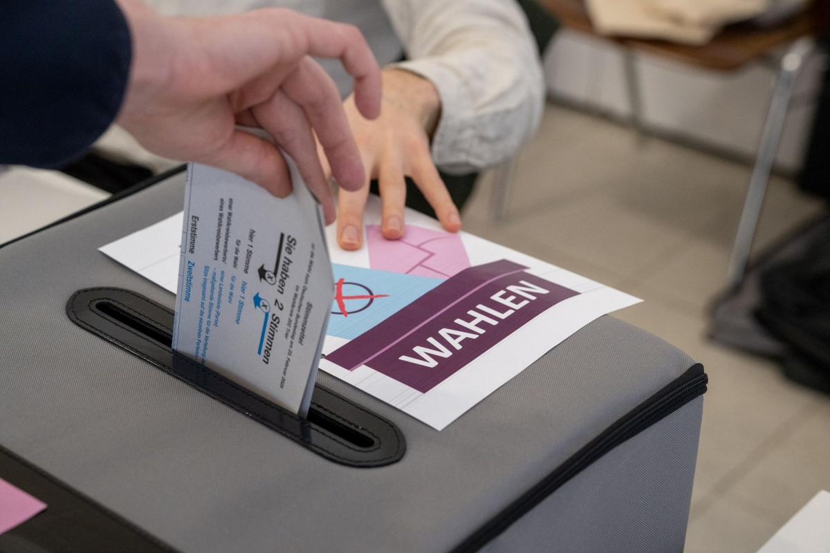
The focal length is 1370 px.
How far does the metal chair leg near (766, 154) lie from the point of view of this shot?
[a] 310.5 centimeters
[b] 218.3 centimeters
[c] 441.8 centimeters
[b]

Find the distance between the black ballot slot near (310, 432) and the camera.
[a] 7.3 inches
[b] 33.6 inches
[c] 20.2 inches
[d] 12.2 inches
[b]

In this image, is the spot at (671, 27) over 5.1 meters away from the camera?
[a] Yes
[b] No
[b]

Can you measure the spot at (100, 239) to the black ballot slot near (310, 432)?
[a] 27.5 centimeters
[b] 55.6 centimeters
[a]

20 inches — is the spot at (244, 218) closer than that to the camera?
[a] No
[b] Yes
[a]

